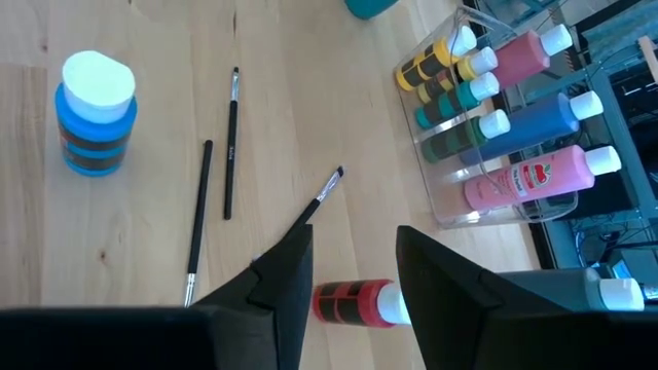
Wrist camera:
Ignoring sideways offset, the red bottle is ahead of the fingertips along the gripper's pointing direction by 10.0 cm.
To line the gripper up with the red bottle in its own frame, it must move 11.2 cm down.
